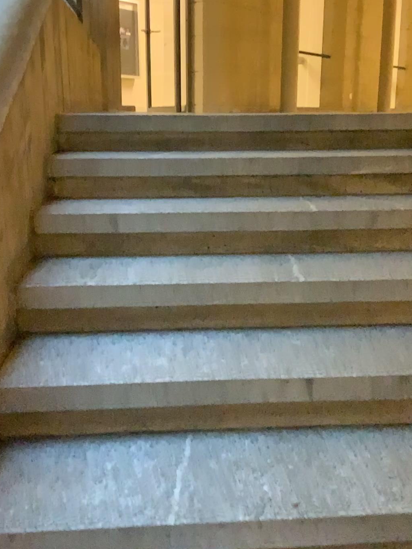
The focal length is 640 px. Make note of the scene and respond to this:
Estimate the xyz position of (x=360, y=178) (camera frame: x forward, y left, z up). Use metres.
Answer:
(2.47, -0.60, 0.37)

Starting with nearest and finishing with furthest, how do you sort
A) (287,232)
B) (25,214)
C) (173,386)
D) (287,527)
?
(287,527) → (173,386) → (25,214) → (287,232)

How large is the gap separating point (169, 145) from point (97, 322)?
107 cm

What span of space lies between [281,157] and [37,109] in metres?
0.99

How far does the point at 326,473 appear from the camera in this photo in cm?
143

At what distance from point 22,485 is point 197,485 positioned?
1.22ft

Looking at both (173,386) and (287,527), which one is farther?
(173,386)

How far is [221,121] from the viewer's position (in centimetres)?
269

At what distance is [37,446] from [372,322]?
993 mm

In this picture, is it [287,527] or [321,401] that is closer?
[287,527]

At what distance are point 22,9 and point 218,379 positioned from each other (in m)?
1.67

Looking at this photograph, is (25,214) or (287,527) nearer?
(287,527)

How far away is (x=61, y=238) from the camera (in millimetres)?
2083

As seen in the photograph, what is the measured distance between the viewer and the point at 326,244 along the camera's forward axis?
2.17m

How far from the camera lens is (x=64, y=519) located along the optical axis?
4.17 ft

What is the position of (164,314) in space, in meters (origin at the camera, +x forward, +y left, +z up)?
(1.83, 0.12, -0.11)

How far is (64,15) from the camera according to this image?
9.58 feet

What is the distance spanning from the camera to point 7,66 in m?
2.00

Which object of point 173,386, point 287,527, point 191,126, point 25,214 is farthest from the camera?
point 191,126

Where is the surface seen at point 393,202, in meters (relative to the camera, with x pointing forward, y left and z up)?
(2.33, -0.68, 0.26)

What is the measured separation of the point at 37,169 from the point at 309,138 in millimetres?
1159

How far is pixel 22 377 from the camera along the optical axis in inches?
62.3

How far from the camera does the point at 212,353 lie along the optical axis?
1.73m
